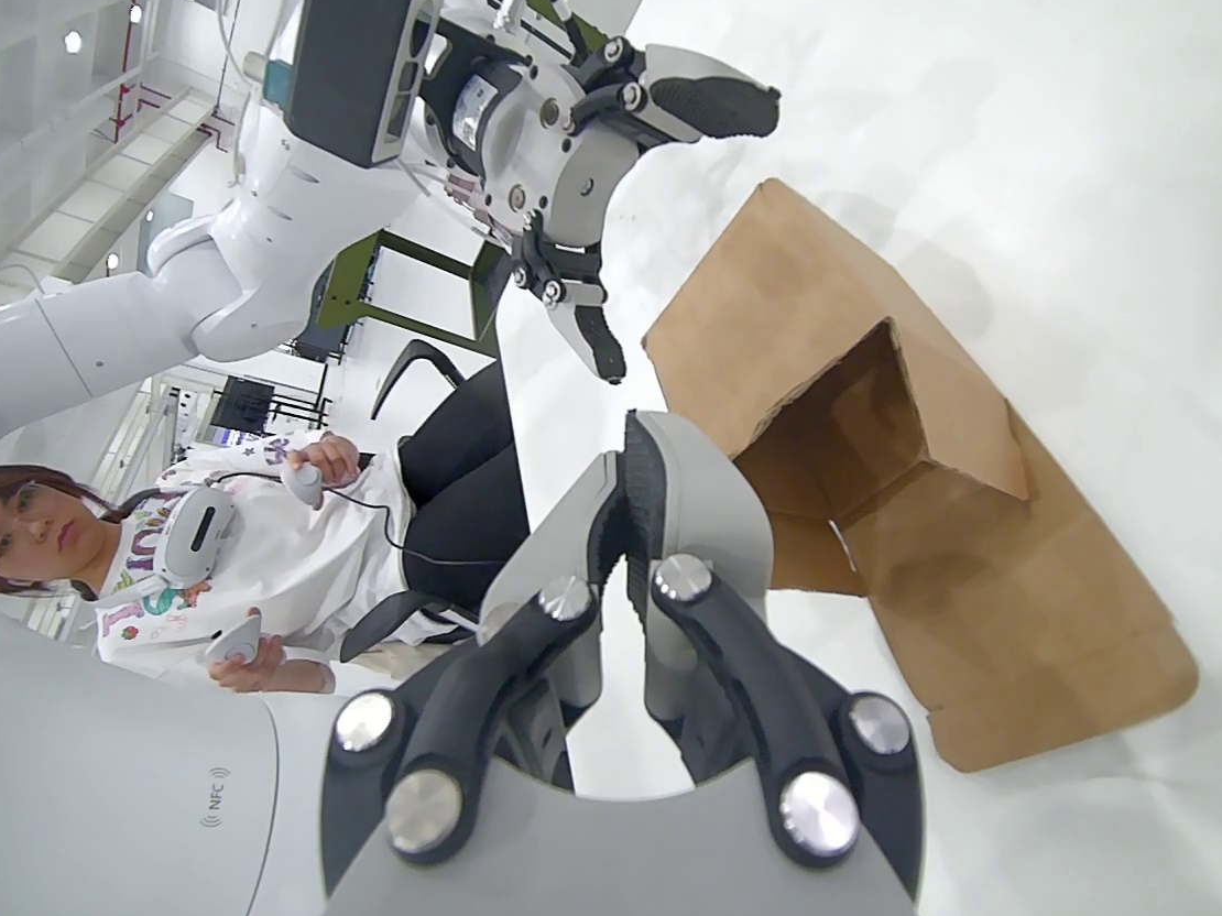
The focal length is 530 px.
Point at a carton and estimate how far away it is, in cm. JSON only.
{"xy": [901, 483], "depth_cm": 20.6}
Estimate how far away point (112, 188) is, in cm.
415.2
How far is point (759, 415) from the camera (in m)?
0.166
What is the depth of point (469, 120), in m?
0.242
